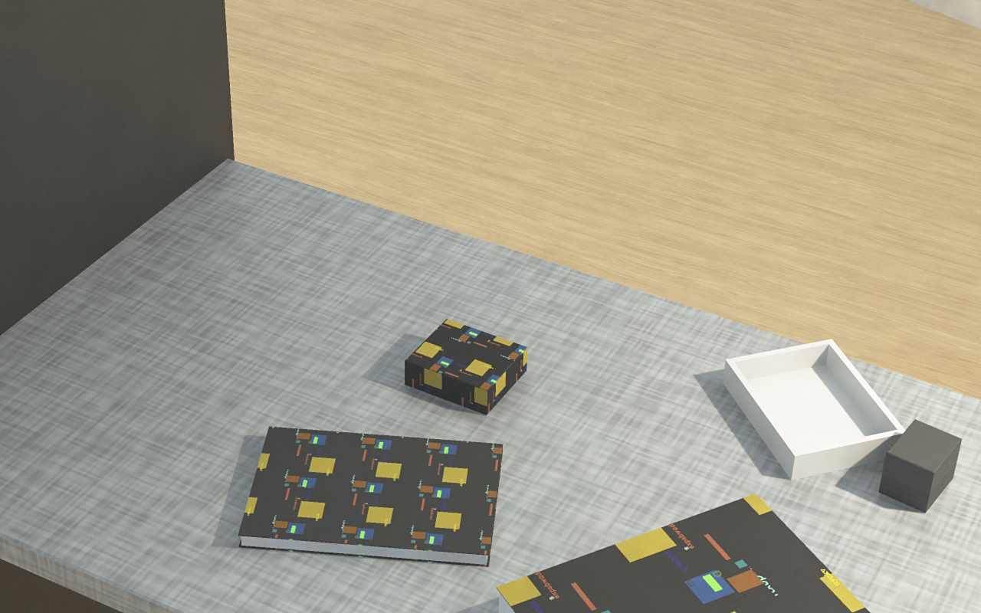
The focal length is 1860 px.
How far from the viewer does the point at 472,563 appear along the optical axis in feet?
4.838

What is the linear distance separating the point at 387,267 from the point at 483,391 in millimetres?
244

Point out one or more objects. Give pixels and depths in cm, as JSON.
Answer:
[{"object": "book", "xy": [374, 496], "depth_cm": 151.7}, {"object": "tray", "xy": [812, 408], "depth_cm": 164.2}]

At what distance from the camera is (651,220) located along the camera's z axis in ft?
11.448

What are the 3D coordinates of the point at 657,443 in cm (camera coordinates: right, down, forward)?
(14.4, 11.8, 160.3)

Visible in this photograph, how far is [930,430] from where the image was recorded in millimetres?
1556

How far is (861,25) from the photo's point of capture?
4161 millimetres

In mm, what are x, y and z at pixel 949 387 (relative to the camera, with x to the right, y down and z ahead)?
(765, 135, 3099)

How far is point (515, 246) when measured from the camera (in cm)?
340.6

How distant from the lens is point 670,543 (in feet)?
4.770

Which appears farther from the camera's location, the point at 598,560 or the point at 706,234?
the point at 706,234

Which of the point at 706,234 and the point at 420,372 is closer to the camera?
the point at 420,372

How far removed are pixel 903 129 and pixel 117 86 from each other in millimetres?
2367

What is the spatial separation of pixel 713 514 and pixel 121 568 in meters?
0.470

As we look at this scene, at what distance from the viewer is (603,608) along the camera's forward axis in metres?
1.394

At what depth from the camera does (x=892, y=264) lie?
11.123 feet

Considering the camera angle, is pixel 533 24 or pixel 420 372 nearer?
pixel 420 372

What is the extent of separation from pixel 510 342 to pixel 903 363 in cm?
163.2
